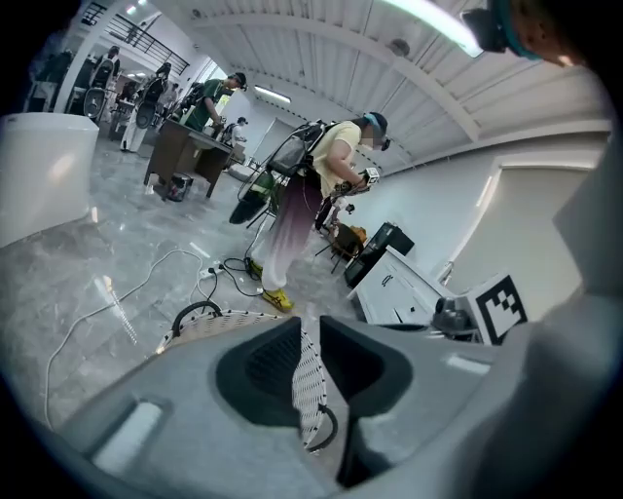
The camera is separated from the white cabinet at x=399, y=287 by 1.083 metres.
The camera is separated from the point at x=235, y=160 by 4.153 metres.
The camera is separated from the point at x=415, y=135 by 2.095 metres.
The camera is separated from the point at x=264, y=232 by 1.904 metres.
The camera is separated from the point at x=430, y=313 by 0.712 metres.
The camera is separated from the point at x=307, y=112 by 3.324 metres.
